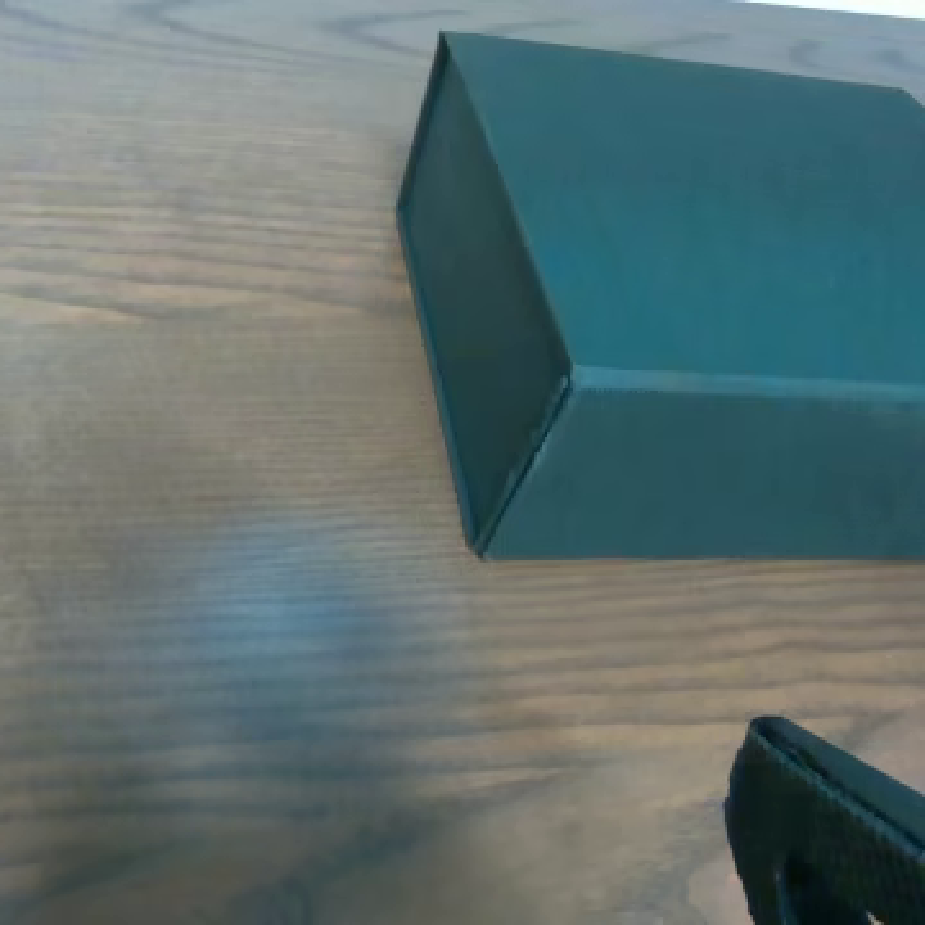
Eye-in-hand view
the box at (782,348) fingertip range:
180 millimetres.
